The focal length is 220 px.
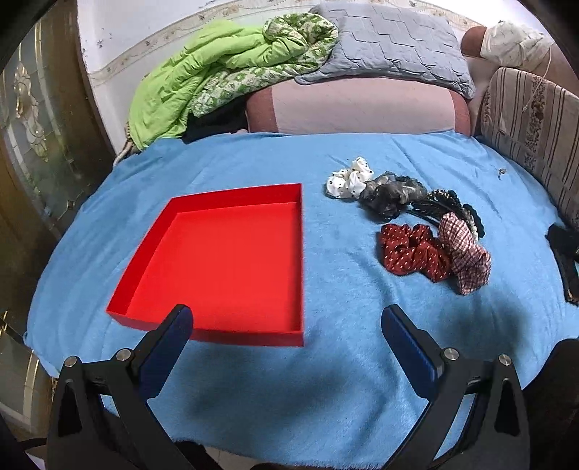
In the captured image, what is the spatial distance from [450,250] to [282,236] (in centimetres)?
21.3

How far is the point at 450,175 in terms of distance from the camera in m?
0.368

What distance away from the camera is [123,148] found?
0.661 metres

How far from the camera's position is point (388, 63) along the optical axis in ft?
1.526

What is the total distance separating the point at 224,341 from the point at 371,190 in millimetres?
277

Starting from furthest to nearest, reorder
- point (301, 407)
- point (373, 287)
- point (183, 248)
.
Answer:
point (183, 248) → point (373, 287) → point (301, 407)

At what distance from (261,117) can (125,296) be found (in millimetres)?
609

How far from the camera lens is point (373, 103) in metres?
0.539

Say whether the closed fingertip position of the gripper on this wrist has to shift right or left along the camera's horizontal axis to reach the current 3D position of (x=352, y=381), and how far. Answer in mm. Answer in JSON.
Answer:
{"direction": "right", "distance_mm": 56}

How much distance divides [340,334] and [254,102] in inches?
26.66

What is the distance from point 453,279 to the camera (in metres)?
0.209

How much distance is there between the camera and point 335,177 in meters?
0.345

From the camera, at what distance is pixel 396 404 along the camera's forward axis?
0.444 feet

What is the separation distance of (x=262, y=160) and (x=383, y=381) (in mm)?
470

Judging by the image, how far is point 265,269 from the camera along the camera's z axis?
25.6 cm

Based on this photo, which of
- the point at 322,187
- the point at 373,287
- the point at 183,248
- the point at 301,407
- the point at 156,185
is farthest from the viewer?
the point at 156,185

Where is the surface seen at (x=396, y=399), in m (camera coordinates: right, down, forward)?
(0.093, 0.136, 0.138)

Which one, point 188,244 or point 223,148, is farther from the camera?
point 223,148

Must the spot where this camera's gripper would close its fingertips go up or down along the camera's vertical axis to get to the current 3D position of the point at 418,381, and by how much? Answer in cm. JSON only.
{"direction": "down", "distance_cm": 1.9}

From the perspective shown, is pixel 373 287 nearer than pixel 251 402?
No

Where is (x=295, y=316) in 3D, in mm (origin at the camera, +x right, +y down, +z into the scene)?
(7, 74, 211)

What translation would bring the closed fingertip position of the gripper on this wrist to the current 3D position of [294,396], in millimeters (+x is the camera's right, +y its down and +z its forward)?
(6, 98, 28)

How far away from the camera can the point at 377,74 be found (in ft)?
1.666

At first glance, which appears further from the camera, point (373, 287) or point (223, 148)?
point (223, 148)

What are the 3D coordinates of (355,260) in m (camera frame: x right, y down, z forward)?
(0.079, 0.023, 0.254)

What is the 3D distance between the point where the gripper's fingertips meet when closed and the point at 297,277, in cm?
11.5

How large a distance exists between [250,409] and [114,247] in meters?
0.360
